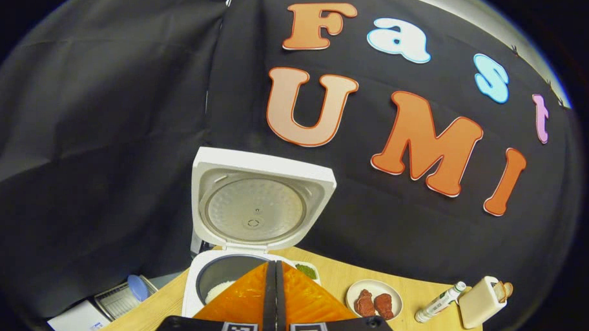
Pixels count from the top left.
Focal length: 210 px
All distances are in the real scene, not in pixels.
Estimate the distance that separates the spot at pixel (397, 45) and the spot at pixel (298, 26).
approx. 0.395 meters
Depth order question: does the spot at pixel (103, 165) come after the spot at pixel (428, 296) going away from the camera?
no
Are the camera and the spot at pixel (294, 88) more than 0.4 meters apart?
yes
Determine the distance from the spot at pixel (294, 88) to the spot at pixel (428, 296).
approx. 1.048 meters
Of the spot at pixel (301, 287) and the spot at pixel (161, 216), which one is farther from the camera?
the spot at pixel (161, 216)
